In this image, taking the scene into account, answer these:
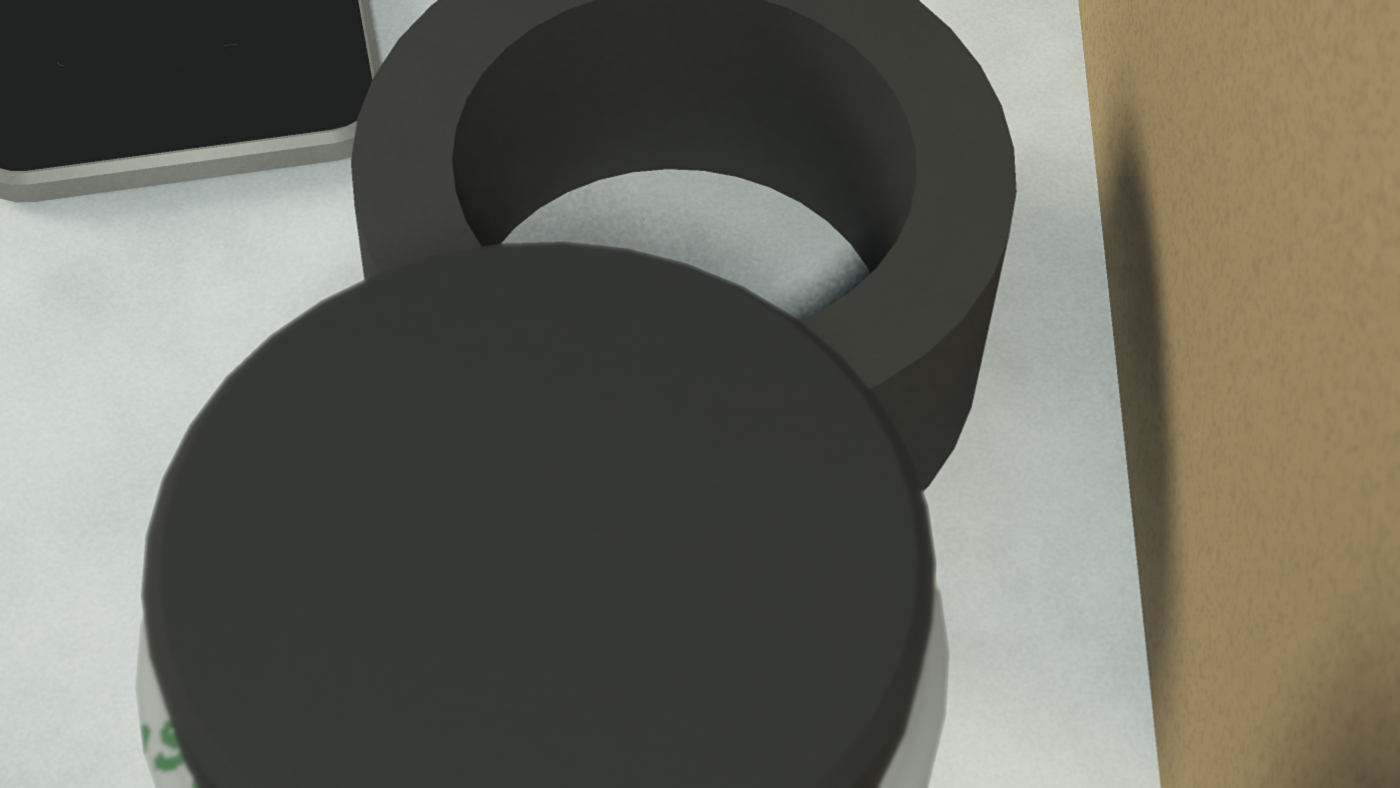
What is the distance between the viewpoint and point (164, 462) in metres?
0.409

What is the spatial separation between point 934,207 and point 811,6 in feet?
0.158

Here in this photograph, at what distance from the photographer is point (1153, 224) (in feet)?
1.310

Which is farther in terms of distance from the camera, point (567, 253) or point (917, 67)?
point (917, 67)

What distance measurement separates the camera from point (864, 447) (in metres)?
0.242

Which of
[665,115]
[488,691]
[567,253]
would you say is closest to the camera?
[488,691]

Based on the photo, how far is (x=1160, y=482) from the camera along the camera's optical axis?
38.7 cm

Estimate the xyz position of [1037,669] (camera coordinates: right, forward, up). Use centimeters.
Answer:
(5.5, 39.1, -4.5)

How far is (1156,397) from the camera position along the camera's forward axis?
0.392 metres

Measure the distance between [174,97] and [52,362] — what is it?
5.8 centimetres

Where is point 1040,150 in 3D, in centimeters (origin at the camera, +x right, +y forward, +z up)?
(6.5, 45.7, 4.7)

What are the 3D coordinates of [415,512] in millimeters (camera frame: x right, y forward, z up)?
(-28, 236, -12)

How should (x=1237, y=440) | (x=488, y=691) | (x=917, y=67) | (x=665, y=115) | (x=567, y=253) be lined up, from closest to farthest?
1. (x=488, y=691)
2. (x=567, y=253)
3. (x=1237, y=440)
4. (x=917, y=67)
5. (x=665, y=115)

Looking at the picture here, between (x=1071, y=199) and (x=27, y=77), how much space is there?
0.198 m

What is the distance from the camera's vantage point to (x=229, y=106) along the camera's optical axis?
0.446 meters

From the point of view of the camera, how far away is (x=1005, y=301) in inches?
17.14

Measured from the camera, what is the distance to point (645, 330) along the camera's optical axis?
0.818 ft

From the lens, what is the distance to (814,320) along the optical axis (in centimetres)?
37.1

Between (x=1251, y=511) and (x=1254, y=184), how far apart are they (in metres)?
0.045

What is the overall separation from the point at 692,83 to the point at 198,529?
0.215m

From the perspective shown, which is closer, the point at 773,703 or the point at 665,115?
the point at 773,703
